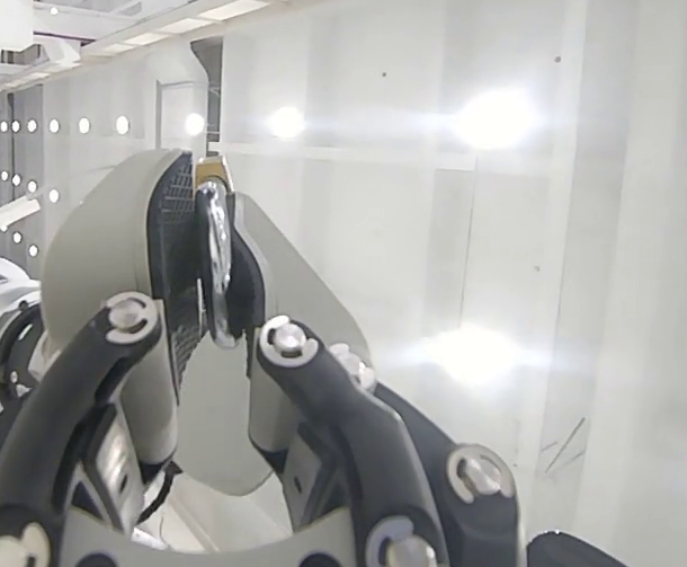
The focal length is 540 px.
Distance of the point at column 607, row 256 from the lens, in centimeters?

539.7cm or so.

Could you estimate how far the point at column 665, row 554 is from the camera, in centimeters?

Its depth is about 547.8cm.

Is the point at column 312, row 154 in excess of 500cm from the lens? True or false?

true

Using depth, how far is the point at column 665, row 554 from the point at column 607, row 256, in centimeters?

Roughly 261.8cm.

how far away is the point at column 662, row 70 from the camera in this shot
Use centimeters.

That's 475.9cm.

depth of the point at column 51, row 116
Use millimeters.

Approximately 10316mm.

